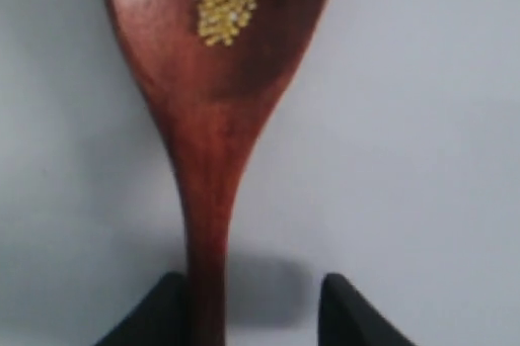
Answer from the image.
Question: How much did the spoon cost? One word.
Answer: Unknown

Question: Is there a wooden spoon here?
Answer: Yes, there is.

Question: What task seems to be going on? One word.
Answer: Grasping

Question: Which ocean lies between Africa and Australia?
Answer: The Indian Ocean lies between Africa and Australia.

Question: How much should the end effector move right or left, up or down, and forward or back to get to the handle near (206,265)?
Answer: left: 0.4 inches; up: 0.8 inches; back: 0.5 inches

